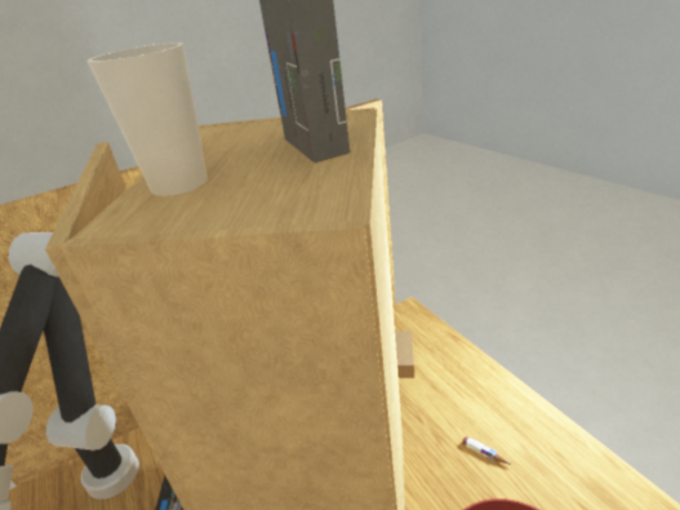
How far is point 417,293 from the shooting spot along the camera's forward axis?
2.51 m

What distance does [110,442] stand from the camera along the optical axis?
0.82 meters

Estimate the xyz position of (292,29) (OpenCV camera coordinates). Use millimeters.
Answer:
(-36, -172, 349)

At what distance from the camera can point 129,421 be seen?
3.441 feet

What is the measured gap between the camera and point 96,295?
0.34 m

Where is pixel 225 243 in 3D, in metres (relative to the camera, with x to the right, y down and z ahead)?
(-0.078, -0.008, 0.310)

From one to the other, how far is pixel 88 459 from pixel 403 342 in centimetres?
63.7

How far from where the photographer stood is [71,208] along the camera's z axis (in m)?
0.38

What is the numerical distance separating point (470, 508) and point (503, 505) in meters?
0.05

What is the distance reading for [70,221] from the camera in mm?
361

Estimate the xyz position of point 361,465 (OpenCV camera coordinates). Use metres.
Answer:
(0.020, 0.196, 0.431)

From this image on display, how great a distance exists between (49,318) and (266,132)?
48.7 centimetres

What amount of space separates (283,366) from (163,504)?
0.57 m

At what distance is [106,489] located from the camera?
80.9 centimetres

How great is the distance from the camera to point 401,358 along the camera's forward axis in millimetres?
977

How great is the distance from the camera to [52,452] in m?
0.98

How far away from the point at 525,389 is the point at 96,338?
814 mm

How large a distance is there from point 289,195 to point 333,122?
0.283 feet
